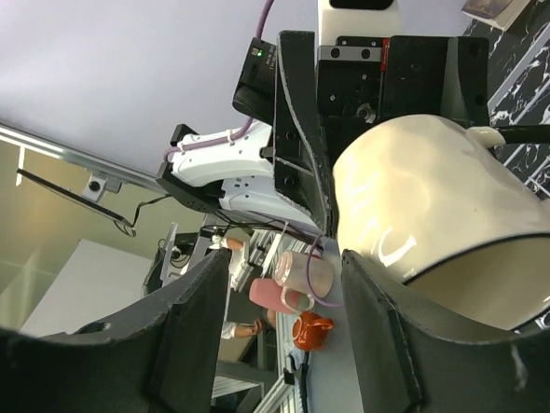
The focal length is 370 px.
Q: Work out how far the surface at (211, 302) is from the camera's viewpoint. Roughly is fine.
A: 119 mm or so.
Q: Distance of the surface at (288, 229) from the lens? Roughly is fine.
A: Close to 973 mm.
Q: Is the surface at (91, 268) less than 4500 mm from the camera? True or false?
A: true
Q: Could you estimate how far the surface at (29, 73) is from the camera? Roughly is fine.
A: The surface at (29, 73) sits about 747 mm away.
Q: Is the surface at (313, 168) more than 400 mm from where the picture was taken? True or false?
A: false
